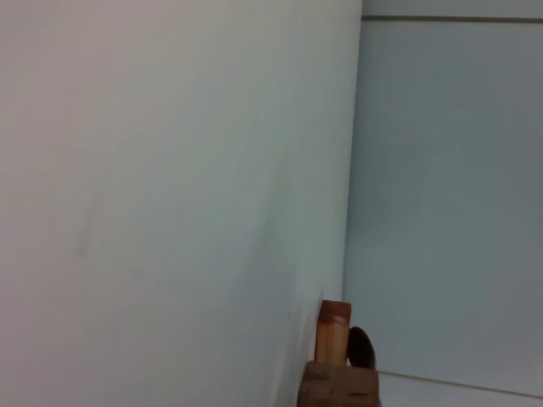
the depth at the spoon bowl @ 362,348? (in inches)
9.6 inches
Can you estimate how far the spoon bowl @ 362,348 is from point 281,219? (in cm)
14.1 centimetres
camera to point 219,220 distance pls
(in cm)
7.3 centimetres
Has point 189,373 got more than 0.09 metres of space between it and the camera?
no
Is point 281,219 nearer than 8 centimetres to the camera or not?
no
